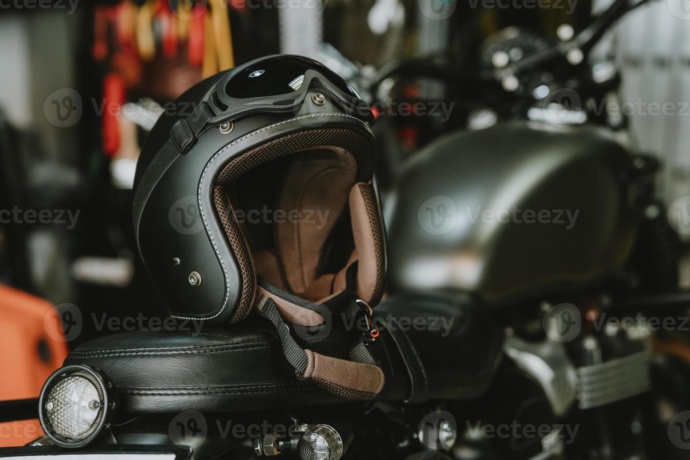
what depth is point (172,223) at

97.6 centimeters

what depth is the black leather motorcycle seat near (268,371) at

94.3 centimeters

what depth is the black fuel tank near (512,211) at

129.8 centimeters

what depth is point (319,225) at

112.4 centimeters

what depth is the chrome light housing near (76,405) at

89.7 centimeters

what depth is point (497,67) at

160.6 centimeters

